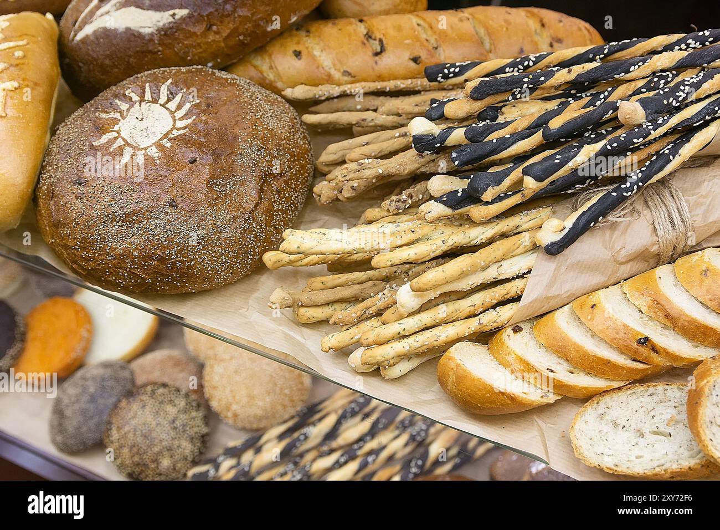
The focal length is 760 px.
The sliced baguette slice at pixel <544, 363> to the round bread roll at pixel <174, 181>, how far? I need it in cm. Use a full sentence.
distance from the sliced baguette slice at pixel <544, 363> to the round bread roll at pixel <174, 181> is roughly 31.7 centimeters
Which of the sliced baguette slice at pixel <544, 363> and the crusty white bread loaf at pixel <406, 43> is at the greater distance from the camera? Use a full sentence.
Of the sliced baguette slice at pixel <544, 363> and the crusty white bread loaf at pixel <406, 43>, the more remote from the camera is the crusty white bread loaf.
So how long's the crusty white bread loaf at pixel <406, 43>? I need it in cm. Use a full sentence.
The span of the crusty white bread loaf at pixel <406, 43> along its longest direction is 33.0 centimeters.
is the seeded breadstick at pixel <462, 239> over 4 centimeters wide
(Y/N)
N
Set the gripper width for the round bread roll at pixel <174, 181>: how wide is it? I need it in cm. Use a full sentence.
The width across the round bread roll at pixel <174, 181> works out to 23.1 centimeters.
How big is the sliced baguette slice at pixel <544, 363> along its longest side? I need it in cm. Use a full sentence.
The maximum extent of the sliced baguette slice at pixel <544, 363> is roughly 10.1 centimeters.
